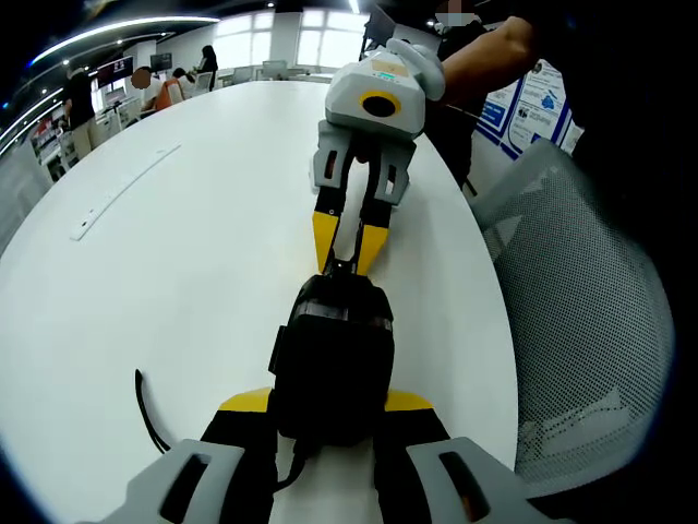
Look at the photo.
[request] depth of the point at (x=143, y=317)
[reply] 15.7 centimetres
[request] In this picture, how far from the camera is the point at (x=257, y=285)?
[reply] 19.3 centimetres
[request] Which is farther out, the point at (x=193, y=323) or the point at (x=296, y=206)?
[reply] the point at (x=296, y=206)
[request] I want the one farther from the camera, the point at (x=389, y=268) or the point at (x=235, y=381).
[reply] the point at (x=389, y=268)
